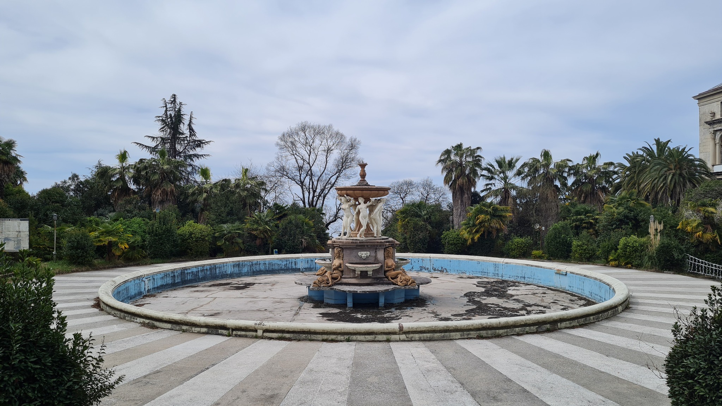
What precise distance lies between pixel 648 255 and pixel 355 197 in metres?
14.8

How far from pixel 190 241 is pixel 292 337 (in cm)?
1925

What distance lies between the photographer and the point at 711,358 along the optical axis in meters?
4.54

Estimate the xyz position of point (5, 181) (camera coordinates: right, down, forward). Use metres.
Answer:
(-22.87, -1.40, 28.45)

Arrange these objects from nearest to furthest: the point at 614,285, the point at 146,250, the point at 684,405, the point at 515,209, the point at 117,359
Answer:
the point at 684,405 < the point at 117,359 < the point at 614,285 < the point at 146,250 < the point at 515,209

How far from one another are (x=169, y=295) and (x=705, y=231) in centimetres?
2353

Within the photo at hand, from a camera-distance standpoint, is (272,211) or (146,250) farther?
(272,211)

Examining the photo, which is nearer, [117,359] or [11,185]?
[117,359]

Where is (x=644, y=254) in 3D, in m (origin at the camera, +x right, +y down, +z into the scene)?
(13.62, 2.48, 21.25)

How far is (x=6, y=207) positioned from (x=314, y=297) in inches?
860

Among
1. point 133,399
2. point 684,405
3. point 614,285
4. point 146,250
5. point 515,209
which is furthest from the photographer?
point 515,209

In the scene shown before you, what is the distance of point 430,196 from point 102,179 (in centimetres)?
3082

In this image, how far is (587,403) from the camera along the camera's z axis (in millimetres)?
5824

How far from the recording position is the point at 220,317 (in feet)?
40.7

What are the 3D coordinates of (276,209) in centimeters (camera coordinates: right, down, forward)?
(-633, 52, 3312)

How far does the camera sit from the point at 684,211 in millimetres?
22641

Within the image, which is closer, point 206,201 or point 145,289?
point 145,289

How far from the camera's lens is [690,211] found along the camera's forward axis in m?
22.0

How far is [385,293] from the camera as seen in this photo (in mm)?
14414

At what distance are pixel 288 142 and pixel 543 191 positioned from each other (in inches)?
912

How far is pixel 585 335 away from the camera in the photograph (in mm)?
9469

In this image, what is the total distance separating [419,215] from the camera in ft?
111

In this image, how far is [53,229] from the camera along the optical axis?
23797 mm
